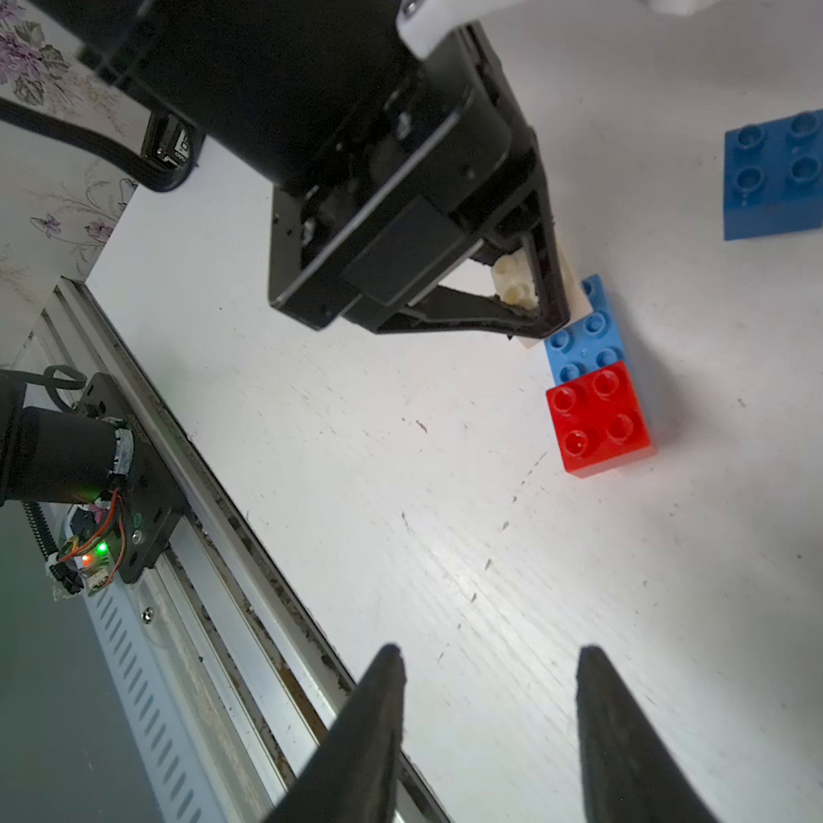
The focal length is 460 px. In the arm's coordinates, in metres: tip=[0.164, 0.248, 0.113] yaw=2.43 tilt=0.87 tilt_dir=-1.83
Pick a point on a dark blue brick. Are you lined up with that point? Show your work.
Dark blue brick: at (777, 156)
Going straight down, the gripper lands at: (604, 619)
Gap right in the picture ~ 0.079 m
Gap up in the picture ~ 0.147 m
Picture right, in the arm's axes = (cos(yaw), sin(yaw)) = (cos(2.43), sin(2.43)) = (-0.757, 0.653)
Picture up, in the arm's axes = (-sin(yaw), cos(yaw)) = (-0.653, -0.757)
Move = gap right * picture right + gap up * picture up = 0.079 * (-0.757, 0.653) + 0.147 * (-0.653, -0.757) = (-0.156, -0.060) m
Goal = tip + move = (0.164, 0.248) + (-0.156, -0.060) = (0.008, 0.188) m
Distance to move = sqrt((-0.156)**2 + (-0.060)**2) = 0.167 m
Lined up (within 0.02 m)? 0.167 >= 0.02, so no
